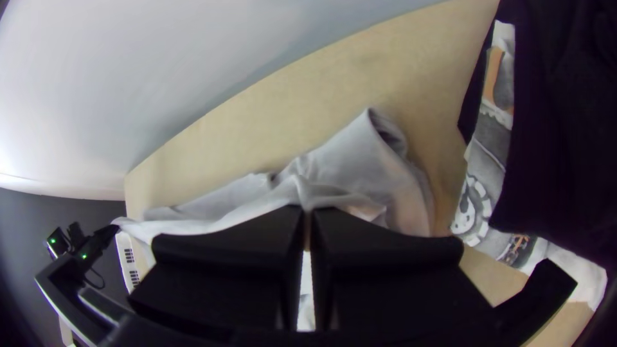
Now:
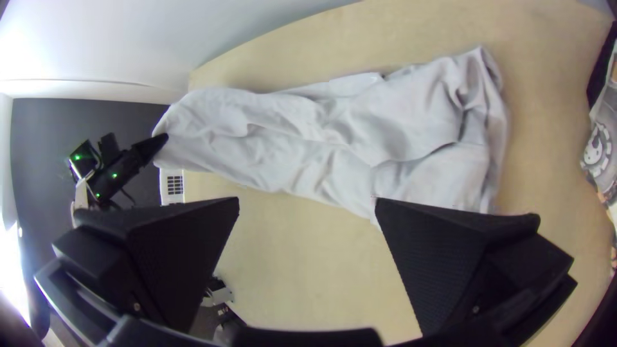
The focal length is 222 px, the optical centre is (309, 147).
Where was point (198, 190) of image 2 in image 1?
hidden
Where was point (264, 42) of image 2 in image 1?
[160, 155]
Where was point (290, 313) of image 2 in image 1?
out of view
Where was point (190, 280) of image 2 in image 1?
on the gripper
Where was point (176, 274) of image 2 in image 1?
on the gripper
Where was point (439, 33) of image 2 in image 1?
[262, 131]
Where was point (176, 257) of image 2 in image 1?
on the gripper
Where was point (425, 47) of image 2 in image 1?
[252, 151]
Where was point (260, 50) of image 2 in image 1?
[158, 162]
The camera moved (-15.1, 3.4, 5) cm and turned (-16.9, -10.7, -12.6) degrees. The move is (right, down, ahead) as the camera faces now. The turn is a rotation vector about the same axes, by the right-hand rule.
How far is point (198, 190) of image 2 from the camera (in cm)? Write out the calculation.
Match in image 1: hidden, so can't triangulate
Depth by eye ≈ 61.2 cm
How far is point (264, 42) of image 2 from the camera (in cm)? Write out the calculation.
Match in image 1: (160, 155)
Lens distortion: too large to triangulate
Depth by eye ≈ 40.7 cm
